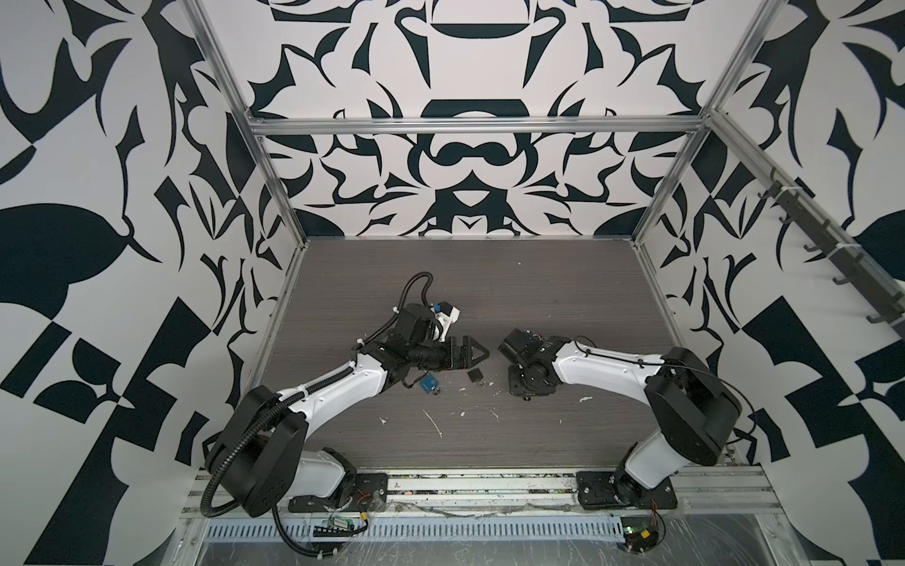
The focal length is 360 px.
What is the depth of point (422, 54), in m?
0.84
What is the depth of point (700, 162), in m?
1.02
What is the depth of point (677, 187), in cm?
109.4
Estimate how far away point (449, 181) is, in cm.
111.6
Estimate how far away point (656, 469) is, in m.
0.59
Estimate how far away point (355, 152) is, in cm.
102.8
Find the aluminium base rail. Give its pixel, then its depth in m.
(407, 492), 0.767 m
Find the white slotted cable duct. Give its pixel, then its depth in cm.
(377, 529), 71.8 cm
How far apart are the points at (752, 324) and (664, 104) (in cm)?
58.4
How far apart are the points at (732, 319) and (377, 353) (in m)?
0.85
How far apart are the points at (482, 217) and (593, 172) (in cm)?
37.4
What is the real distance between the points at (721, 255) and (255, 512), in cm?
108.1
